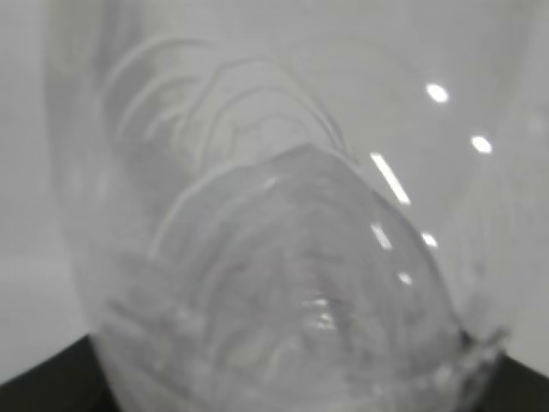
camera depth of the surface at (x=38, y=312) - 12.8 inches
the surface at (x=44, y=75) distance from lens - 14.7 inches
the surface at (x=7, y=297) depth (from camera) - 12.2 inches
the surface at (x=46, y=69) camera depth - 14.7 inches
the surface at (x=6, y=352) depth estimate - 11.8 inches
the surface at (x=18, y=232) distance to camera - 13.0 inches
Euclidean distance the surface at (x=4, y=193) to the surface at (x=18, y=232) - 1.2 inches
